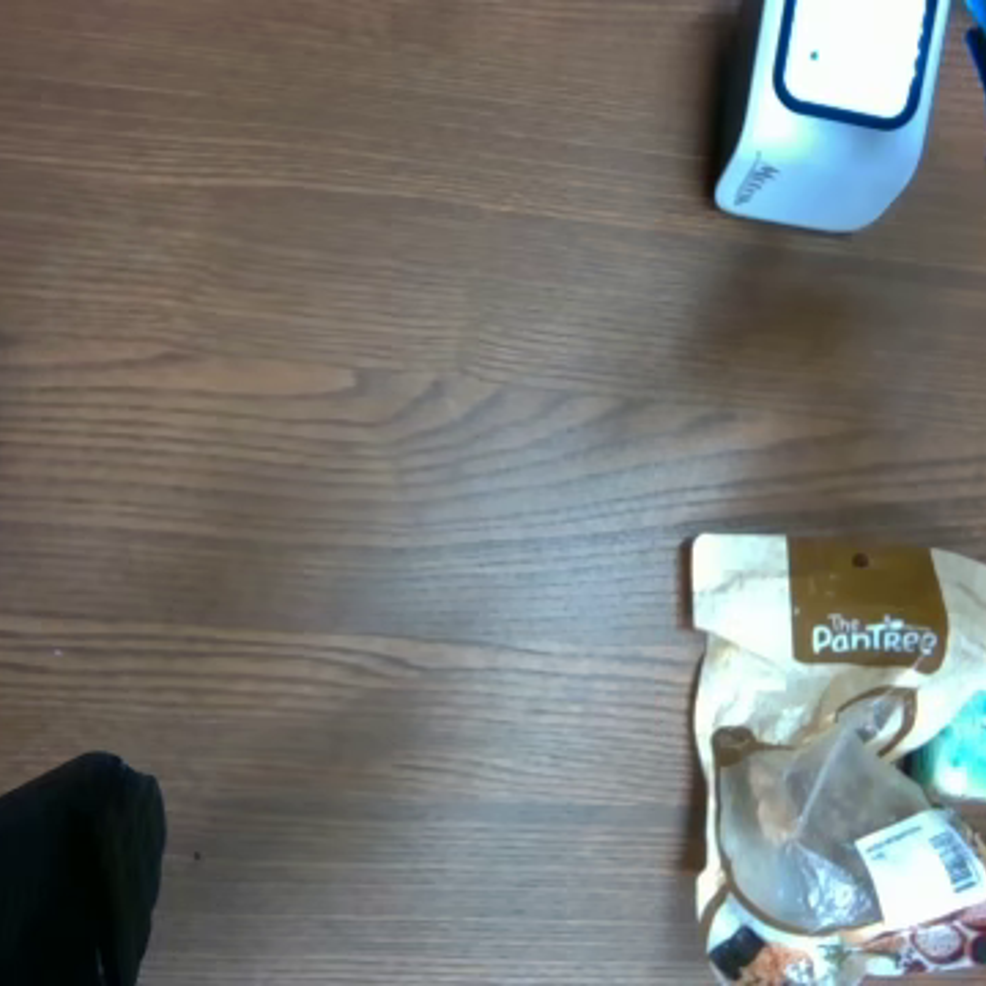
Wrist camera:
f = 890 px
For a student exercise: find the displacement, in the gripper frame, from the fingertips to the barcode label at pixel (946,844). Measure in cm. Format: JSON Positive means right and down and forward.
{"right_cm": 16.0, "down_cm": 22.6, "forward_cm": 20.2}

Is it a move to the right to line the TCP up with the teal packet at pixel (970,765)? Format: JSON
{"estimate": true}

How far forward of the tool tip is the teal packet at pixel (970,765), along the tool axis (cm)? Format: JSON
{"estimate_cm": 24.8}

